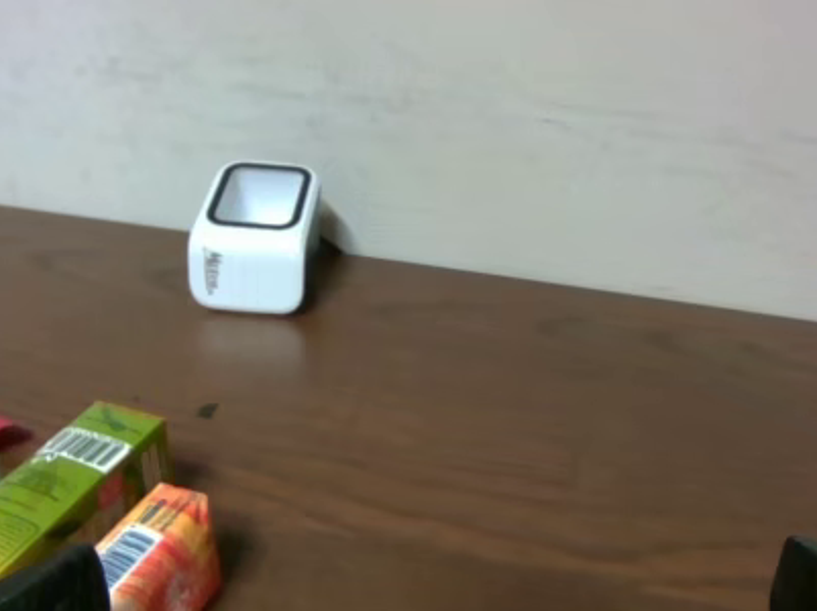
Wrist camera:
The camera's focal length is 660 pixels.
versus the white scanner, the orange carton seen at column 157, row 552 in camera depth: closer
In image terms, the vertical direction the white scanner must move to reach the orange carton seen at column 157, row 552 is down.
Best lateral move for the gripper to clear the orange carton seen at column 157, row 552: right.
